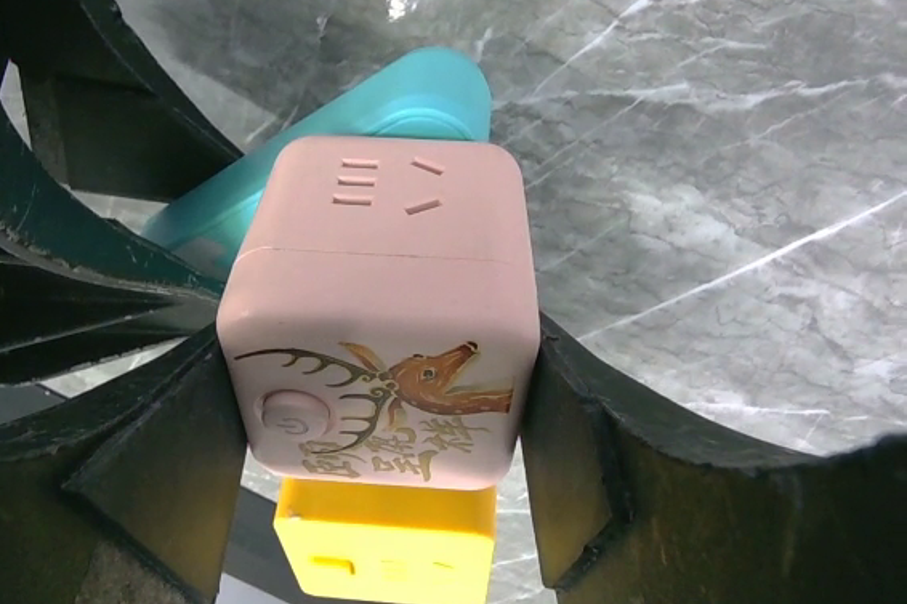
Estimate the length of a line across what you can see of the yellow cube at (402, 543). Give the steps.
Actual span ~ 5.6 cm
Edges: (281, 538), (493, 548)
Apparent span = sqrt((493 - 281)**2 + (548 - 538)**2) = 212 px
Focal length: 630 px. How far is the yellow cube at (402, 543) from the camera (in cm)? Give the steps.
Distance from the camera = focal length * actual span / apparent span = 630 * 5.6 / 212 = 16.6 cm
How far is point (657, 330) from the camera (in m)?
0.262
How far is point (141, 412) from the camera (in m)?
0.085
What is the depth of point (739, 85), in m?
0.201
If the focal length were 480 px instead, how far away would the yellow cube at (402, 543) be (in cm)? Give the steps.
Distance from the camera = focal length * actual span / apparent span = 480 * 5.6 / 212 = 12.7 cm
